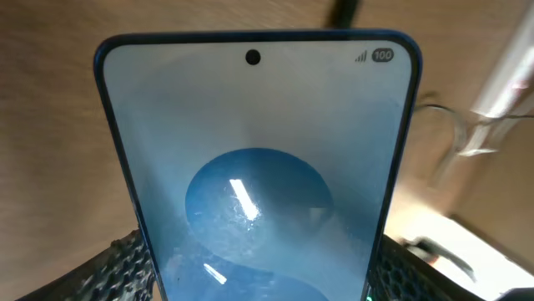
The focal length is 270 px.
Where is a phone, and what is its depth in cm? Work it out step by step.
Position in the image: (259, 117)
Endpoints: (122, 165), (398, 165)
Apparent size = 398 − 122 = 276 px
Physical size ≈ 7.5 cm
Distance from the camera = focal length × physical size / apparent size = 270 × 7.5 / 276 = 7.3 cm
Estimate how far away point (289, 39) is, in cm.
6.1
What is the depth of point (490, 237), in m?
0.77
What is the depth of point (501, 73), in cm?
38.0
